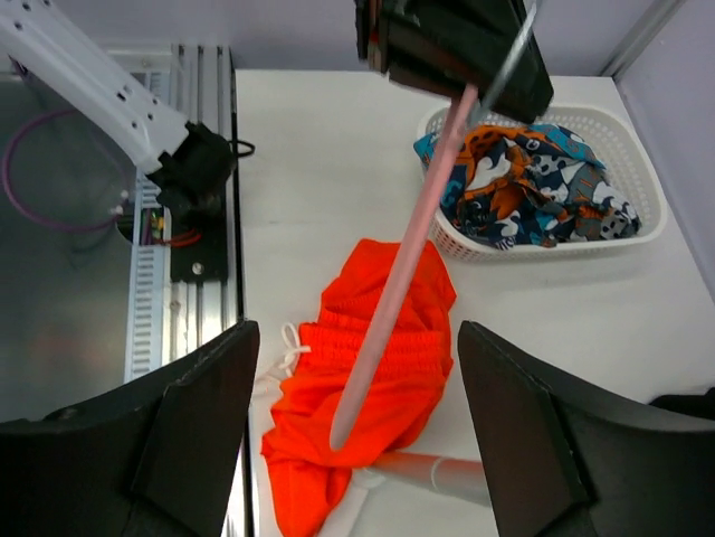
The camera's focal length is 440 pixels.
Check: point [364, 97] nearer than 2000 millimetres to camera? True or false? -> True
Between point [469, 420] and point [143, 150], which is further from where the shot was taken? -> point [469, 420]
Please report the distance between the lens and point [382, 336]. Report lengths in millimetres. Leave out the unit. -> 206
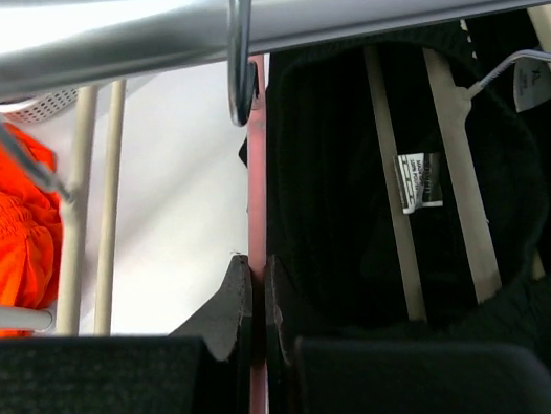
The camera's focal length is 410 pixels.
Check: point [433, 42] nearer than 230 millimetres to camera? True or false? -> True
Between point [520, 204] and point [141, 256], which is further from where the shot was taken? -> point [141, 256]
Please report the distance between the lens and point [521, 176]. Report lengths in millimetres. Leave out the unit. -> 183
